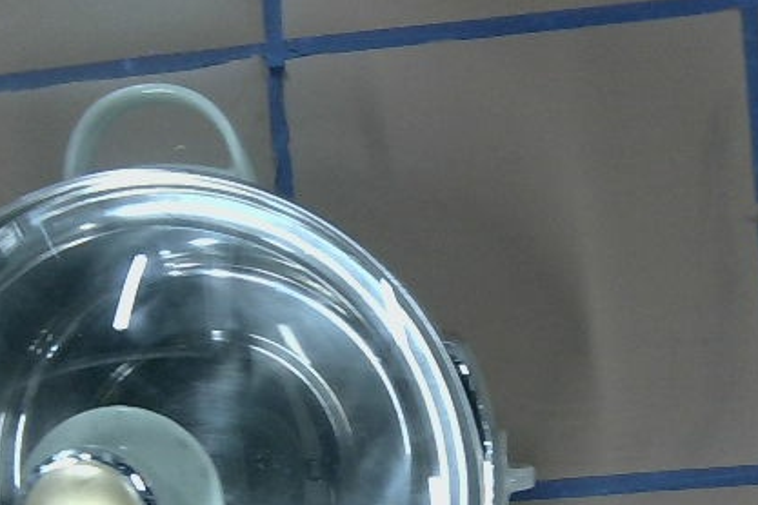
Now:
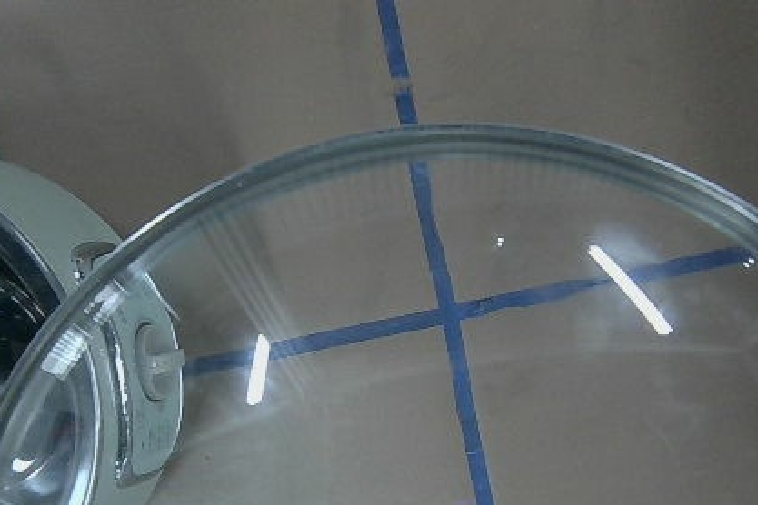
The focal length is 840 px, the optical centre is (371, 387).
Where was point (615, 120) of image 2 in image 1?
out of view
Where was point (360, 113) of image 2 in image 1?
[717, 231]
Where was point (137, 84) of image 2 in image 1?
[469, 172]
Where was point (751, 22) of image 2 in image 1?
out of view
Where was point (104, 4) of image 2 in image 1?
[446, 84]
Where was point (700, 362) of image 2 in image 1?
out of view
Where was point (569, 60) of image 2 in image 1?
out of view
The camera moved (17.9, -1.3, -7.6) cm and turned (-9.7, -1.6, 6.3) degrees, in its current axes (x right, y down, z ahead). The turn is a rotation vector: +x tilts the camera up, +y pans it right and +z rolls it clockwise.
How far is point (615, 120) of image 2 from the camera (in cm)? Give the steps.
Same point in image 1: out of view, so can't triangulate
Depth by eye ≈ 46.7 cm
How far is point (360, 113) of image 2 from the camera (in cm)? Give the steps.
Same point in image 1: (717, 231)
Lens distortion: small
Corrected for the turn = (717, 231) rotated by (9.7, 1.6, -6.3) degrees = (735, 33)
Shift in x = 735 - 360 = 375 px
Pixels from centre = 735 - 371 = 364 px
Depth = (focal length × move right - pixels from centre × move ahead) / shift = (840 × 17.9 - 364 × (-7.6)) / 375 = (15036 - (-2766.4)) / 375 = 17802.4 / 375 = 47.5 cm
